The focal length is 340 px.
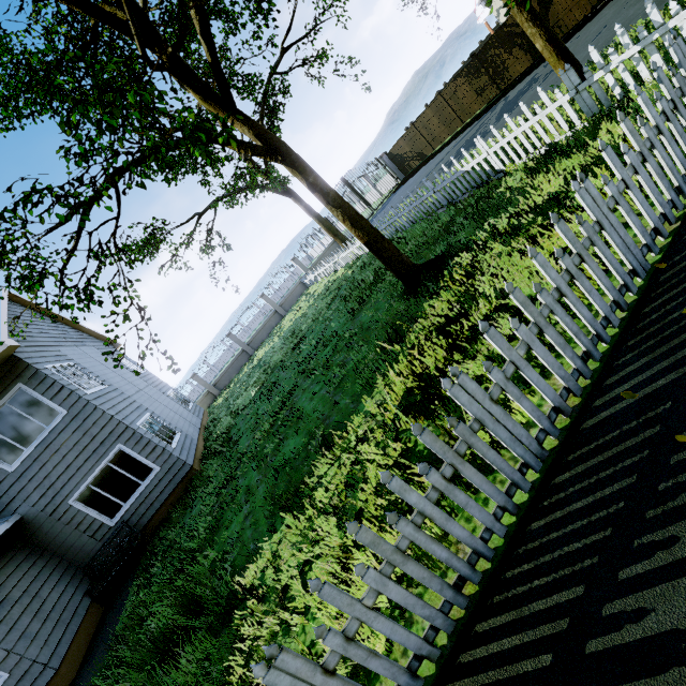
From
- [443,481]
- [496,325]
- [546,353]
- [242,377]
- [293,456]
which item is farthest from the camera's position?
[242,377]

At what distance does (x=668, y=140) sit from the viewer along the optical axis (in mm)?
3193

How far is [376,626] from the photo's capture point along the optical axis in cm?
216

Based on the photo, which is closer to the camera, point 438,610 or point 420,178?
point 438,610

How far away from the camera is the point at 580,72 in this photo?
283 inches

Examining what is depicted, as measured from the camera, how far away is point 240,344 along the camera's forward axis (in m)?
22.3

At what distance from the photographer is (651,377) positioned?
8.02ft

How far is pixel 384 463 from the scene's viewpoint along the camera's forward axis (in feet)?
13.2

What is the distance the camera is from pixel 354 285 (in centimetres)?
1175

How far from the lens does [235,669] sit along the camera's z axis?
3.54 metres

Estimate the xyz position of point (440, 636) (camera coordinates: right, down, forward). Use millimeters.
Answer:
(677, 2047, 2395)

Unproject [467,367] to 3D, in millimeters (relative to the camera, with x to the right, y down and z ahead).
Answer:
(1446, 279, 3971)

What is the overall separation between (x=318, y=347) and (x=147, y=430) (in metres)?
6.32

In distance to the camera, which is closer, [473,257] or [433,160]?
[473,257]

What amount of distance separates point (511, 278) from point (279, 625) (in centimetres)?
486

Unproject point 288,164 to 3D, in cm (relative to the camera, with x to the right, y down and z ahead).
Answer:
(-100, -329, 632)

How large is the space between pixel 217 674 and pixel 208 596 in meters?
1.48

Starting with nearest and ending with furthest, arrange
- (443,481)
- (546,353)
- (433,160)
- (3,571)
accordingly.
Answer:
(443,481), (546,353), (3,571), (433,160)

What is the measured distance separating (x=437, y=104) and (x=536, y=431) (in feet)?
75.9

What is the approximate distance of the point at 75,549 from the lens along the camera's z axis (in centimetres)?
976

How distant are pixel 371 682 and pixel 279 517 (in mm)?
2831

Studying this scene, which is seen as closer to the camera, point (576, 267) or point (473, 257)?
point (576, 267)

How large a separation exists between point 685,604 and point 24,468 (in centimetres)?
1308
